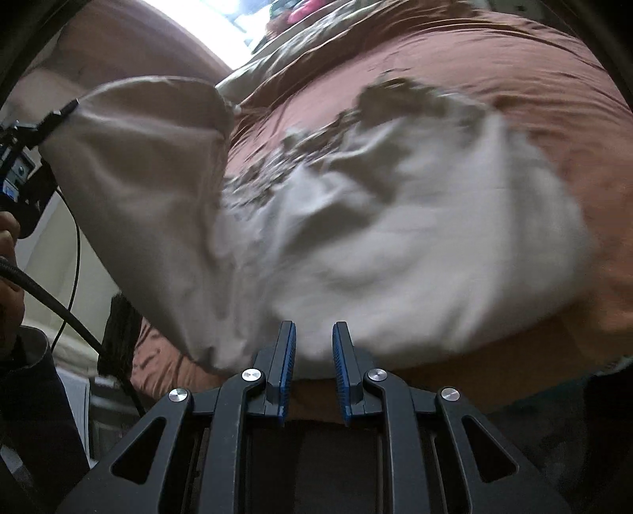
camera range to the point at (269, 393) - 2.7 in
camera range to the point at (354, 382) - 2.8 in
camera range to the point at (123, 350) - 23.1 in
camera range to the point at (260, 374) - 2.9 in
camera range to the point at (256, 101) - 28.3 in
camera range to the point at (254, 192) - 15.4 in
